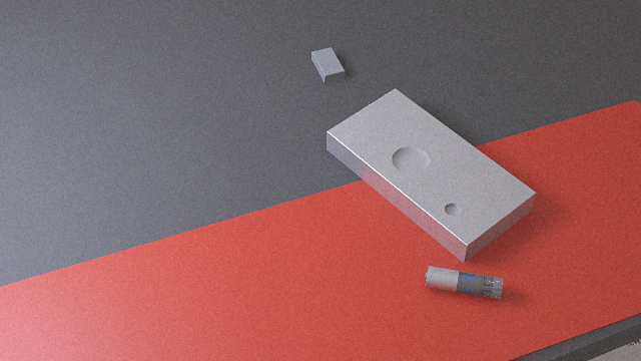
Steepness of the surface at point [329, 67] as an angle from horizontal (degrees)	1
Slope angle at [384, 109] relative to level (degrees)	0
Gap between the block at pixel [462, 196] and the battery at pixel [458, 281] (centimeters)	1.8
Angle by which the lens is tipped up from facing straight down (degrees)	41
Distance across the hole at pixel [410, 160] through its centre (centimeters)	3.5
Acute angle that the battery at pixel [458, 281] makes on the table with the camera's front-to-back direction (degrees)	79
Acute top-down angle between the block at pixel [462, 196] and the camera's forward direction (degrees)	42
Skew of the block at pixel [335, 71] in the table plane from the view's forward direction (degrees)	20
